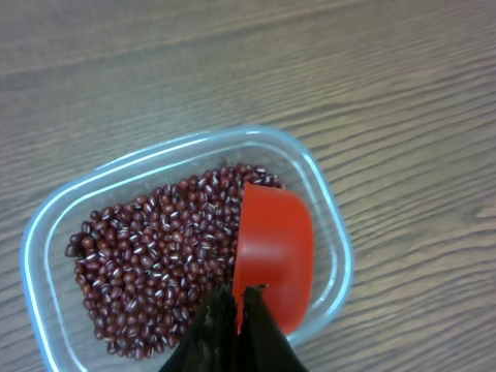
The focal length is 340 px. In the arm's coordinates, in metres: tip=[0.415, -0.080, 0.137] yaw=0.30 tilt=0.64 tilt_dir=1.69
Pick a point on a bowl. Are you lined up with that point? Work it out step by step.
Bowl: at (256, 145)
Where the gripper would land, going straight down: (219, 277)
Offset right in the image ≈ 0.018 m
Offset up in the image ≈ 0.074 m
Image right, in the arm's axes = (cos(yaw), sin(yaw)) = (cos(0.30), sin(0.30)) = (0.955, 0.296)
Image up, in the arm's axes = (-sin(yaw), cos(yaw)) = (-0.296, 0.955)
Move = offset right × image right + offset up × image up = 0.018 × (0.955, 0.296) + 0.074 × (-0.296, 0.955) = (-0.005, 0.076) m
Target = tip + move = (0.415, -0.080) + (-0.005, 0.076) = (0.410, -0.004) m
Length of the move = √((-0.005)² + 0.076²) = 0.076 m
Lined up (within 0.02 m)? 0.076 ≥ 0.02, so no
